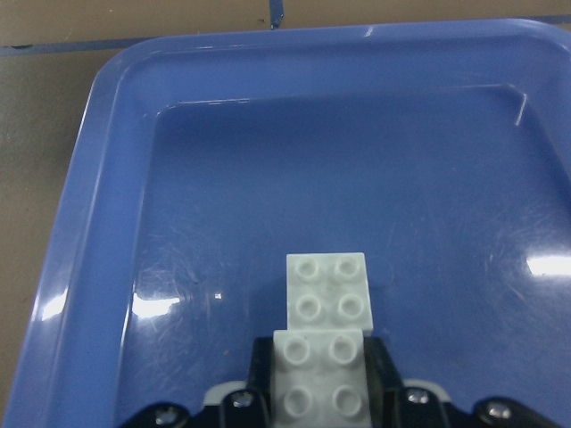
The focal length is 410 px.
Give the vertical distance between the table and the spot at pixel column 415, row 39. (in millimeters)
It's 31 millimetres up.
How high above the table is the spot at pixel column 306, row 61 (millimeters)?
It's 23 millimetres up.
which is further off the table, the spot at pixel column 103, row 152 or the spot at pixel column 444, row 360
The spot at pixel column 103, row 152 is higher.
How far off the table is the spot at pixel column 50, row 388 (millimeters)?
Its height is 28 millimetres.
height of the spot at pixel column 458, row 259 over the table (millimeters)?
Its height is 0 millimetres.
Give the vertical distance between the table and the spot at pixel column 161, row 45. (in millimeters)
It's 32 millimetres up.
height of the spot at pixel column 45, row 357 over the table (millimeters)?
Its height is 30 millimetres.
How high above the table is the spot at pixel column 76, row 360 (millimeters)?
Its height is 17 millimetres.
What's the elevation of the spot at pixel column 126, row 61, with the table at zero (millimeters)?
It's 31 millimetres up.
